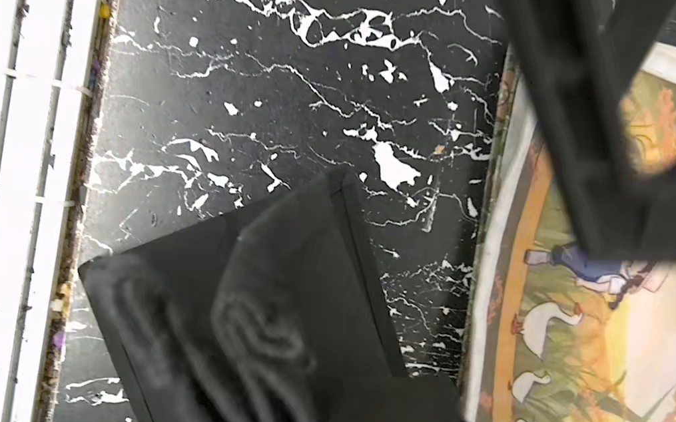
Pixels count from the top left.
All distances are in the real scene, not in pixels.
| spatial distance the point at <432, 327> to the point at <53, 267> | 293 mm |
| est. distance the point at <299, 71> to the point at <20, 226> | 222 mm |
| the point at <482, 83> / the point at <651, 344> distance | 259 mm |
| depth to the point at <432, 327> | 373 mm |
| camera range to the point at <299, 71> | 341 mm |
